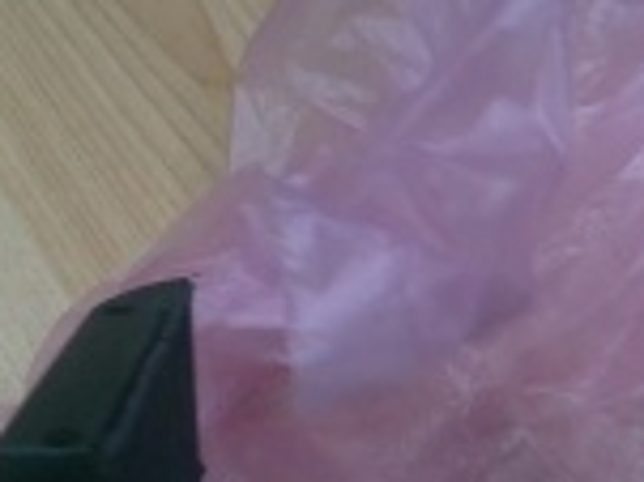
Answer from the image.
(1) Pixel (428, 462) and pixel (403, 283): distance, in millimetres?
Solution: around 25 millimetres
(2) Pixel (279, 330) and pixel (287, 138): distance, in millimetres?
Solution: around 39 millimetres
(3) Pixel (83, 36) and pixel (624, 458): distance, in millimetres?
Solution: around 111 millimetres
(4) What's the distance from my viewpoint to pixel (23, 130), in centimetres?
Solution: around 14.9 centimetres
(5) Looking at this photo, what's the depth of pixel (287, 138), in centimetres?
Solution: around 14.0 centimetres
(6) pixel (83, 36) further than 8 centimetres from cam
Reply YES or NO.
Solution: YES
